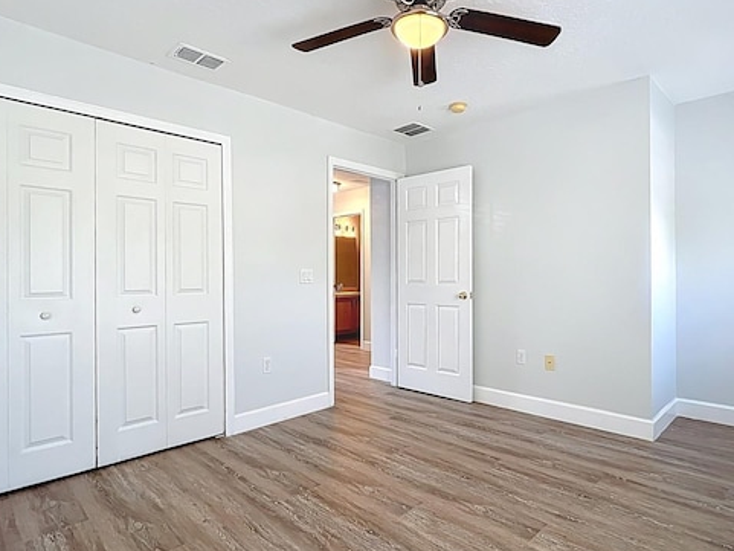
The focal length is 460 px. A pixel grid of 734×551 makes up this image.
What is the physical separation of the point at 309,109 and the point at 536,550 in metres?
3.29

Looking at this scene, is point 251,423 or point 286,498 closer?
point 286,498

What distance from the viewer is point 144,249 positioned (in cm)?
301

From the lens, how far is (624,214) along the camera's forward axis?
3.20 m

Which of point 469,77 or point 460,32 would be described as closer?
point 460,32

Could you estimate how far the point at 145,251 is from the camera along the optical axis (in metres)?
3.02

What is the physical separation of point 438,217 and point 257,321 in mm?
1882

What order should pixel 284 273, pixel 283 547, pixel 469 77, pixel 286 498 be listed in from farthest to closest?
pixel 284 273 → pixel 469 77 → pixel 286 498 → pixel 283 547

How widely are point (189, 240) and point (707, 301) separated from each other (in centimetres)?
386

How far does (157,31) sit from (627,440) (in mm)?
3854

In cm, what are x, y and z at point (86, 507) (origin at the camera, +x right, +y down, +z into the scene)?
(-138, 114, 236)

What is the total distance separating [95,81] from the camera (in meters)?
2.82

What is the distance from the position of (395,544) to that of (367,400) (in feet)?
7.32

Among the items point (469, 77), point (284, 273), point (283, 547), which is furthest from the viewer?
point (284, 273)

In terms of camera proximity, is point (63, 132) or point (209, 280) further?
point (209, 280)

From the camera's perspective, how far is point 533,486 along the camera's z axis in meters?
2.45

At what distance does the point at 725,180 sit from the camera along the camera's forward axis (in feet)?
11.0

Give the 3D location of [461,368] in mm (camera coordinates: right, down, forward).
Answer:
(850, 831, 4086)

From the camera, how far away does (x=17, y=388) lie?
2568mm

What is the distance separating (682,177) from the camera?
11.7 ft

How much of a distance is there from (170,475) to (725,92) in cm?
460

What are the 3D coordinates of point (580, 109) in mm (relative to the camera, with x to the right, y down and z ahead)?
(1616, -1254, 3409)

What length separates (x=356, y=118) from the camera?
3912 mm
